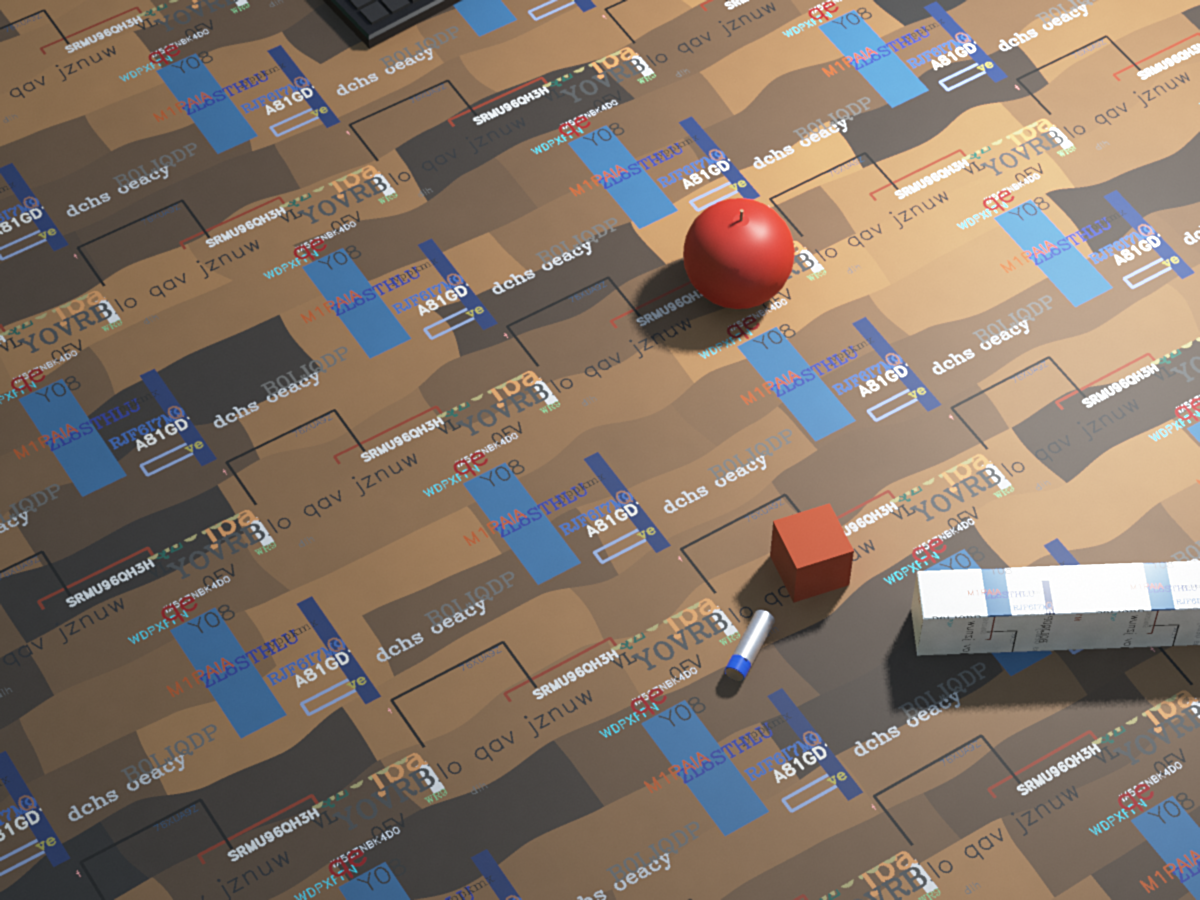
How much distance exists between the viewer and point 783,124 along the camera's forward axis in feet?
7.745

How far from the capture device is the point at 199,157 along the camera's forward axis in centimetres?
233.5

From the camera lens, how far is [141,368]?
2219mm

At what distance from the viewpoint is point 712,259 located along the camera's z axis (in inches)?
86.86

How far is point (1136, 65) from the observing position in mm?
2400

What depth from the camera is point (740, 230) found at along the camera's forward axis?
2.205 meters

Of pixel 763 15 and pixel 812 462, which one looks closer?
pixel 812 462

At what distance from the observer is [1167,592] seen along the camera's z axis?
206.3cm

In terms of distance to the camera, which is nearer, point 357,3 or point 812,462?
point 812,462

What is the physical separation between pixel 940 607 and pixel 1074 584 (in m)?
0.090

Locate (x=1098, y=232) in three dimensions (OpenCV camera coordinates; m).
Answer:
(0.362, -0.158, 2.302)

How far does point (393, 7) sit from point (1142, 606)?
2.478 feet

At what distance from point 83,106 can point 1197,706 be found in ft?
3.057

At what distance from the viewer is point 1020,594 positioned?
81.13 inches

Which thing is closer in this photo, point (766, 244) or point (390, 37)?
point (766, 244)

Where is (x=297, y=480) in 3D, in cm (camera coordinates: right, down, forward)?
(-20.6, 2.1, 216.4)

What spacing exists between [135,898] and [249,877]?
0.072 m
